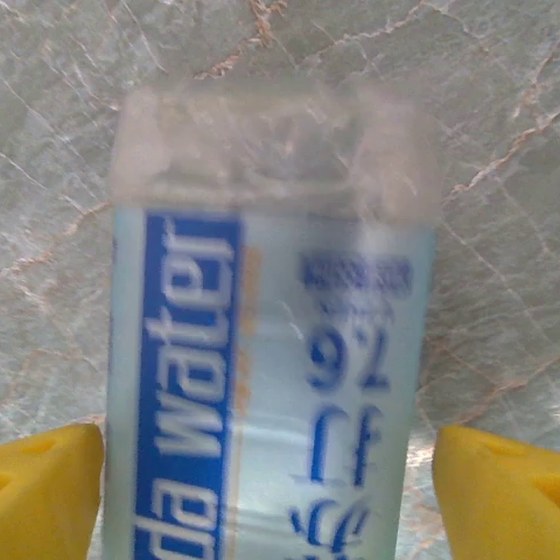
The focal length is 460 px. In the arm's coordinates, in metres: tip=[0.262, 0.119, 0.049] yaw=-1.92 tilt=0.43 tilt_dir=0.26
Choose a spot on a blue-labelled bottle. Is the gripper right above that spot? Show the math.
Blue-labelled bottle: at (278, 204)
Going straight down, the gripper lands at: (270, 447)
Gap right in the picture: about 0.005 m
Gap up in the picture: about 0.049 m
Picture right, in the arm's axes = (cos(yaw), sin(yaw)) = (cos(-1.92), sin(-1.92)) = (-0.342, -0.940)
Picture up, in the arm's axes = (-sin(yaw), cos(yaw)) = (0.940, -0.342)
Move = gap right * picture right + gap up * picture up = 0.005 * (-0.342, -0.940) + 0.049 * (0.940, -0.342) = (0.044, -0.021) m
New position = tip + move = (0.262, 0.119) + (0.044, -0.021) = (0.306, 0.098) m
Distance to move = sqrt(0.044^2 + (-0.021)^2) = 0.049 m
Lined up (within 0.02 m)? 0.049 >= 0.02, so no
